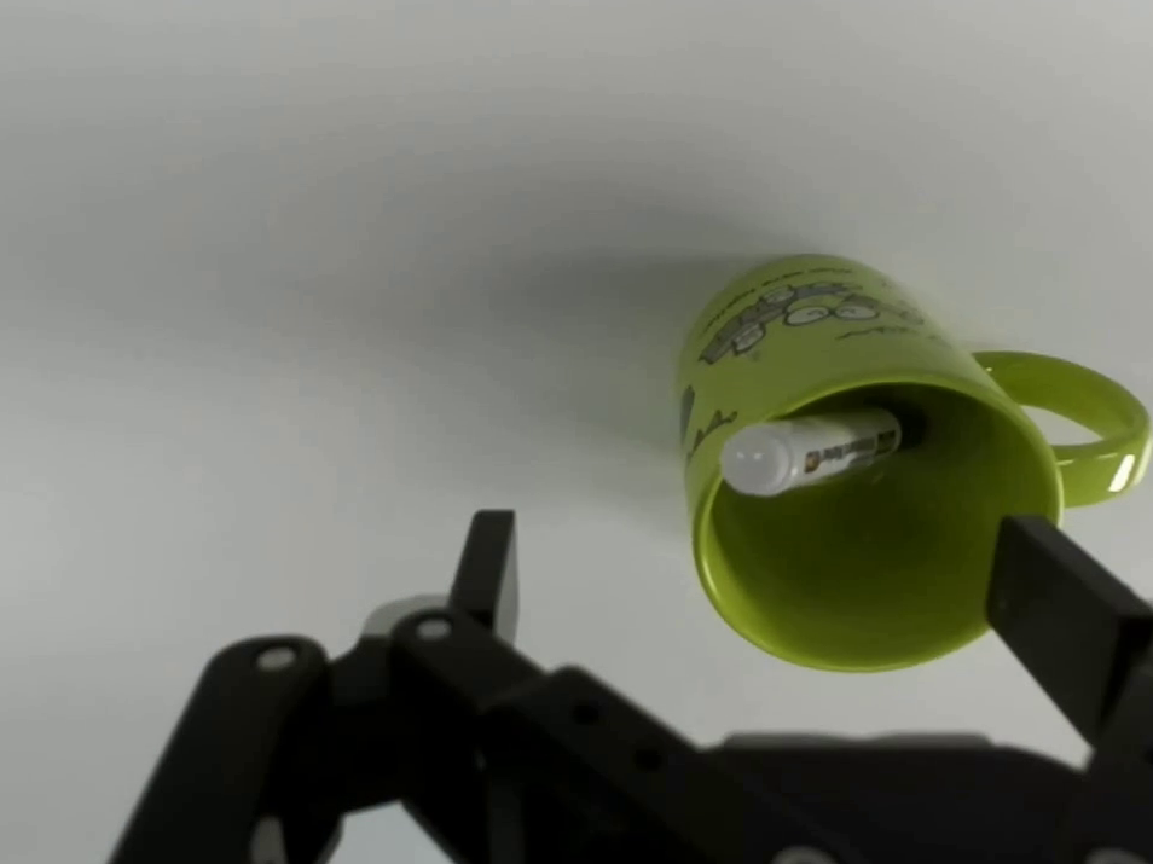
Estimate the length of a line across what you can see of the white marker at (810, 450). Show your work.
True size ≈ 1.4 cm
Opposite edges: (803, 419), (818, 482)
Size in pixels = √((818 - 803)² + (482 - 419)²) = 65 px
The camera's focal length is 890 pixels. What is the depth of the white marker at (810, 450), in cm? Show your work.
Depth = focal length × true size / size in pixels = 890 × 1.4 / 65 = 19.2 cm
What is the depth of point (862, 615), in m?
0.238
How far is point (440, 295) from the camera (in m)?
0.284
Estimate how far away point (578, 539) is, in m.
0.327
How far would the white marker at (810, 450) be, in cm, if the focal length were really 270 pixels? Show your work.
Depth = focal length × true size / size in pixels = 270 × 1.4 / 65 = 5.8 cm
